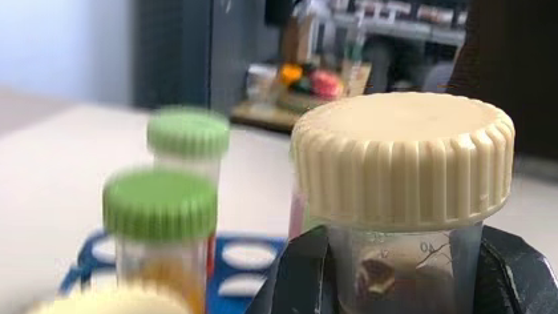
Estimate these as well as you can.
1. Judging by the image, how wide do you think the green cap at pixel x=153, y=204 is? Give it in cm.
Approximately 3.3 centimeters.
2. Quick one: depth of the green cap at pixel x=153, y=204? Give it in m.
Estimated at 0.157 meters.
